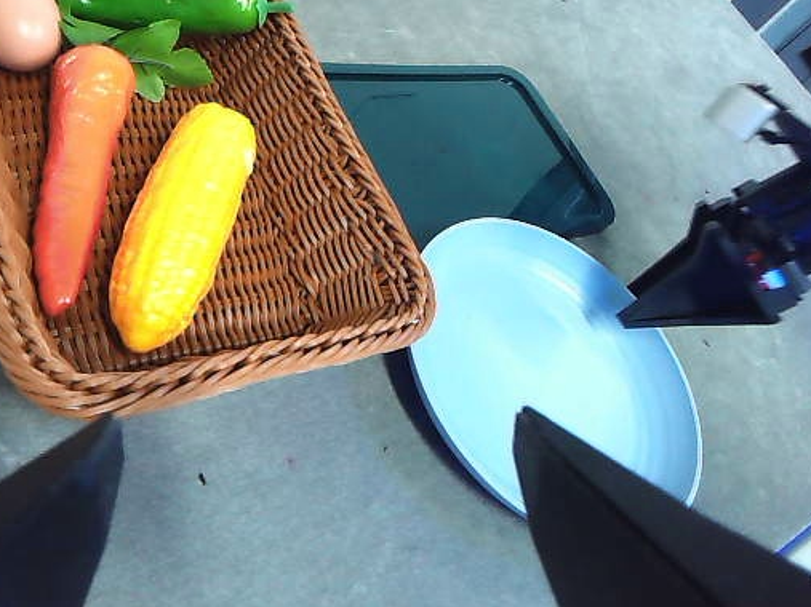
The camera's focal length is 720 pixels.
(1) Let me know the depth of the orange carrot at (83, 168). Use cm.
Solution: 33.1 centimetres
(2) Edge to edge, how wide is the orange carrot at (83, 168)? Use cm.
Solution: 2.9 centimetres
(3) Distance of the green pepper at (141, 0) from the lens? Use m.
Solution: 0.402 metres
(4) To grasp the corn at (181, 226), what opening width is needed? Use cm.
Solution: 4.4 centimetres
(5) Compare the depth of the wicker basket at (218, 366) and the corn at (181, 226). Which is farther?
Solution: the corn
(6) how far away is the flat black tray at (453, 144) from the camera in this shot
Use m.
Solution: 0.533 metres
